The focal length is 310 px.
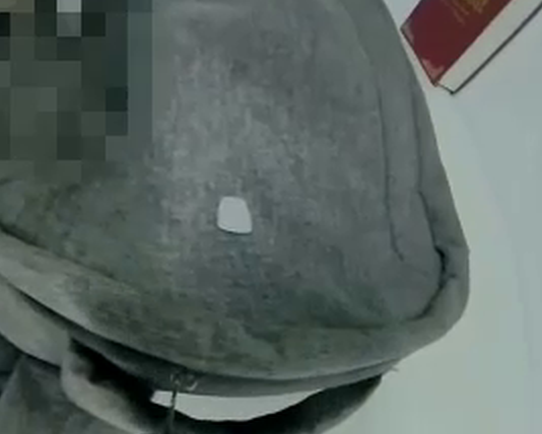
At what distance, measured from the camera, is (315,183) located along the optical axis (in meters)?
0.202

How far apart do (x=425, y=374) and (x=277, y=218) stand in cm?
18.4

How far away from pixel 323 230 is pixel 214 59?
0.131 metres

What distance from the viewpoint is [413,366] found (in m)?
0.234

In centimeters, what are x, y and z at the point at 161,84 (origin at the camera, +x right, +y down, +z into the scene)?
(-6.5, -8.8, 18.8)

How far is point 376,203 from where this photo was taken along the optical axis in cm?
21.3

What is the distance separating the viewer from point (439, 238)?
0.219 m

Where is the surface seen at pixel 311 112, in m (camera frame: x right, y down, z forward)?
(0.029, -0.070, 0.217)

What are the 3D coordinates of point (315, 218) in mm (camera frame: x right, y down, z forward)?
(26, 0, 191)

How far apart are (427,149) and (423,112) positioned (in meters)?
0.033

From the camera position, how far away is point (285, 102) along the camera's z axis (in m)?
0.213

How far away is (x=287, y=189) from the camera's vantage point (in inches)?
7.56

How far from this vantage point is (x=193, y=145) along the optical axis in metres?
0.181

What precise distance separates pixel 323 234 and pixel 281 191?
0.114 feet

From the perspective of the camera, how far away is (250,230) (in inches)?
6.69

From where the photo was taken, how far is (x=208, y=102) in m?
0.196
